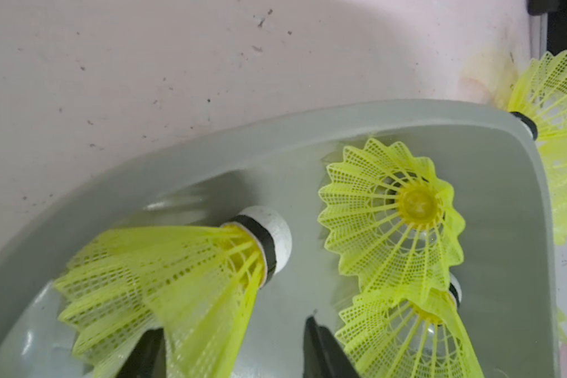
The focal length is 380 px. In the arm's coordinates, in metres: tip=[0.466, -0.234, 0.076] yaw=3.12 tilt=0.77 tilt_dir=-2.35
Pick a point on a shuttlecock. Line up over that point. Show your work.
Shuttlecock: at (390, 218)
Where the gripper would land: (156, 293)
Error right in the picture: about 0.104 m
Error up in the picture: about 0.020 m
Picture right, in the arm's axes = (cos(yaw), sin(yaw)) = (cos(3.12), sin(3.12)) = (-1.000, 0.022)
Picture up, in the arm's axes = (-sin(yaw), cos(yaw)) = (-0.022, -1.000)
Move = error right * picture right + error up * picture up = 0.104 * (-1.000, 0.022) + 0.020 * (-0.022, -1.000) = (-0.104, -0.018) m
New position = tip + move = (0.466, -0.234) + (-0.104, -0.018) = (0.362, -0.252) m
Length of the move = sqrt((-0.104)^2 + (-0.018)^2) = 0.106 m
Lined up already (within 0.02 m)? 0.106 >= 0.02, so no
